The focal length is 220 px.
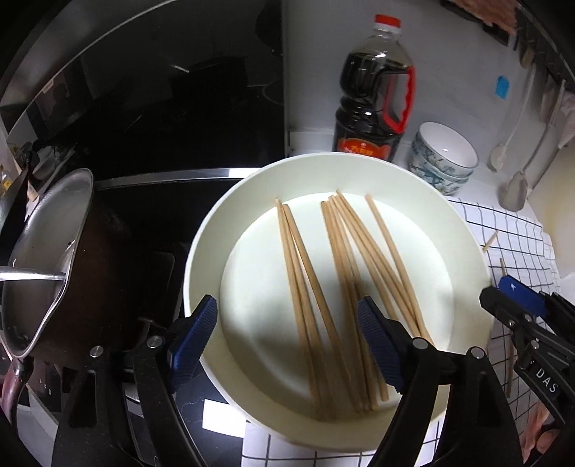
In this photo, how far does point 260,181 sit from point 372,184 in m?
0.140

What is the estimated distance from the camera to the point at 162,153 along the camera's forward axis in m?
0.312

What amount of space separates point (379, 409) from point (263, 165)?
35.0 cm

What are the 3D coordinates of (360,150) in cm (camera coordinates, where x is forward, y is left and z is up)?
(26.4, -9.6, 11.9)

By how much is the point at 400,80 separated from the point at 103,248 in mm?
436

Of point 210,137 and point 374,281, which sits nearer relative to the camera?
point 374,281

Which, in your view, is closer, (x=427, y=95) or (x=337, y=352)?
(x=337, y=352)

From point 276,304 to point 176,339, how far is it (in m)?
0.138

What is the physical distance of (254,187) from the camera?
8.97 inches

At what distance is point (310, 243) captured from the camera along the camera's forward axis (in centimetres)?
24.1

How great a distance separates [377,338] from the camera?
3.32 inches

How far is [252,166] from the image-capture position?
33.2 centimetres

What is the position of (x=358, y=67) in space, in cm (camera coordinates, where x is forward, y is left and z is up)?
(18.5, -8.1, 19.8)

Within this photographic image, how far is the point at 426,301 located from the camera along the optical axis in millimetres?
202

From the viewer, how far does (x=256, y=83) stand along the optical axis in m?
0.221

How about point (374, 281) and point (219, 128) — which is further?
point (219, 128)

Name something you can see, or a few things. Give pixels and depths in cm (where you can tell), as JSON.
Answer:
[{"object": "white plate", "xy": [201, 259], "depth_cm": 18.0}, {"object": "metal pan", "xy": [46, 259]}, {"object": "dark sauce bottle", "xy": [373, 107], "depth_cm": 21.9}]

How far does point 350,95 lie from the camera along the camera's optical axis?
8.54 inches
